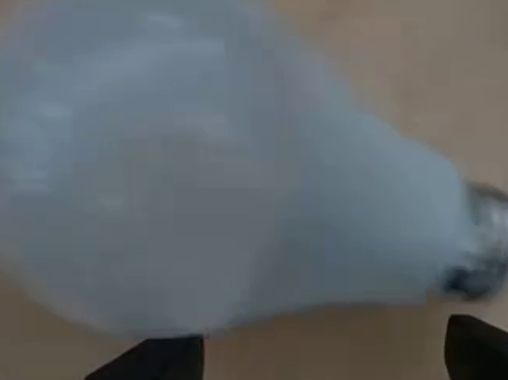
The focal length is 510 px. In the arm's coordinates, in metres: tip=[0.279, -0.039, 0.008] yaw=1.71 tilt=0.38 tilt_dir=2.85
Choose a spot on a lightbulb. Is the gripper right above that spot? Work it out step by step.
Lightbulb: at (168, 197)
Where the gripper would land: (303, 322)
Gap right in the image ≈ -0.033 m
Gap up in the image ≈ 0.030 m
Image right, in the arm's axes = (cos(yaw), sin(yaw)) = (cos(1.71), sin(1.71)) = (-0.139, 0.990)
Image up, in the arm's axes = (-sin(yaw), cos(yaw)) = (-0.990, -0.139)
Move = gap right * image right + gap up * image up = -0.033 * (-0.139, 0.990) + 0.030 * (-0.990, -0.139) = (-0.025, -0.037) m
New position = tip + move = (0.279, -0.039) + (-0.025, -0.037) = (0.254, -0.076) m
Length of the move = sqrt((-0.025)^2 + (-0.037)^2) = 0.045 m
Lined up (within 0.02 m)? 0.045 >= 0.02, so no
